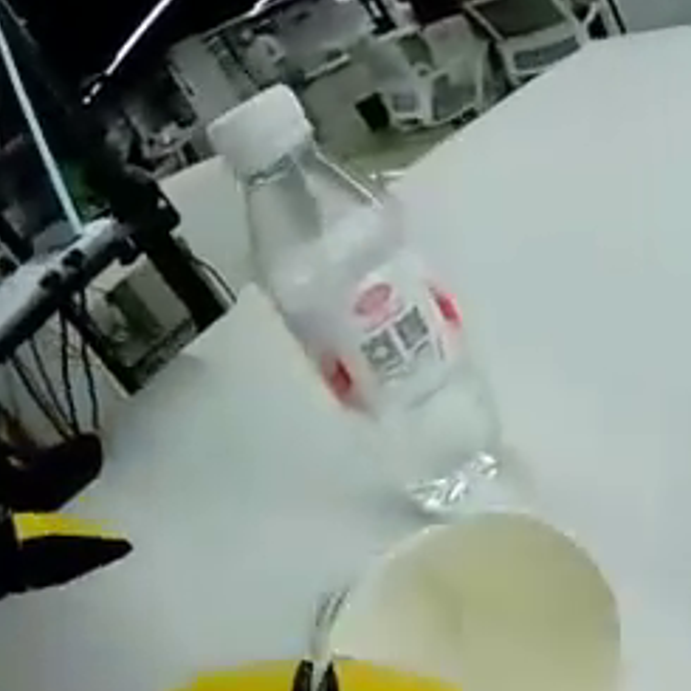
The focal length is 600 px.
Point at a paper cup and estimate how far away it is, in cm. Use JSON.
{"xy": [492, 602], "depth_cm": 11.2}
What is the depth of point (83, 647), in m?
0.298
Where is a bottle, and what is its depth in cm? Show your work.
Position in the image: (368, 311)
Edge pixels: (296, 340), (421, 263)
Apparent span = √((421 − 296)² + (340 − 263)²) = 147 px
Actual span ≈ 5.0 cm
Depth = focal length × actual span ÷ apparent span = 600 × 5.0 ÷ 147 = 20.4 cm
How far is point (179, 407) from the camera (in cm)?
47.5
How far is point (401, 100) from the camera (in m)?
2.805
